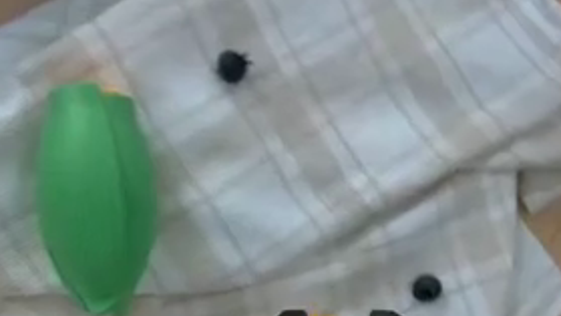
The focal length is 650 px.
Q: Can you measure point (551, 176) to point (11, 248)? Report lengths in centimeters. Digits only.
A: 28.2
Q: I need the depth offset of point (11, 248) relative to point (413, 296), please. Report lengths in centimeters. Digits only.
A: -7.9
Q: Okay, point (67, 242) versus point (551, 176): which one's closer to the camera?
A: point (67, 242)
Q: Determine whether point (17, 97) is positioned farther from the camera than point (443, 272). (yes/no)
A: no
